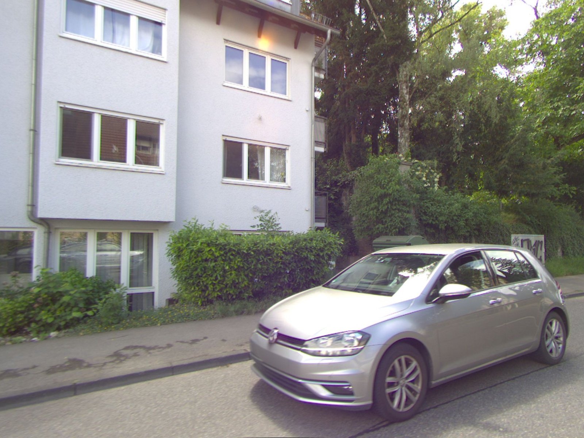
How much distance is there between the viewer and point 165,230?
29.7ft

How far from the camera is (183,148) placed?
9.36 metres

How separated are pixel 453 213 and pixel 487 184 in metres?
1.88

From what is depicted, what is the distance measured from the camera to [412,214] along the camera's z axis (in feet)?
40.3

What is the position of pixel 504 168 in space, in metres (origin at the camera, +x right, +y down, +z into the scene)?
(8.11, -1.83, 13.91)

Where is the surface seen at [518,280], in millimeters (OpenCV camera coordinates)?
(2682, 704, 4321)

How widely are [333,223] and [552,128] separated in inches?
382

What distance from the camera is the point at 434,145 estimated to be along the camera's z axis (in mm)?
15552

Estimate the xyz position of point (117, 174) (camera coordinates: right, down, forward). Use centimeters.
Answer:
(-395, -97, 804)

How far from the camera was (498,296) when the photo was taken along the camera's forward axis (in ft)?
12.7

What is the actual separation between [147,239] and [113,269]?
1887 millimetres

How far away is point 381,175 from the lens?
37.5 ft

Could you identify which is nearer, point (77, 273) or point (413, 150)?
point (77, 273)

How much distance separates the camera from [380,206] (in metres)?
11.1

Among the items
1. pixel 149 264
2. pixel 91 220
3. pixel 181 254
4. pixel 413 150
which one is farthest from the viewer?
pixel 413 150

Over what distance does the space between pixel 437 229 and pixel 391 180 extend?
3273 mm

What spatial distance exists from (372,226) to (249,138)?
15.3ft

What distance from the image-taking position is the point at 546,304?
4.42 meters

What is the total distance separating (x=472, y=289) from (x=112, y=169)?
7523 mm

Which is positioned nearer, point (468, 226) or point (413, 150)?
point (468, 226)

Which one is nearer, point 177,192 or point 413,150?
point 177,192

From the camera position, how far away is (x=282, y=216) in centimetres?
1087

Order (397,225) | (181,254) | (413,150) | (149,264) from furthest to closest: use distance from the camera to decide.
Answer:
1. (413,150)
2. (397,225)
3. (149,264)
4. (181,254)
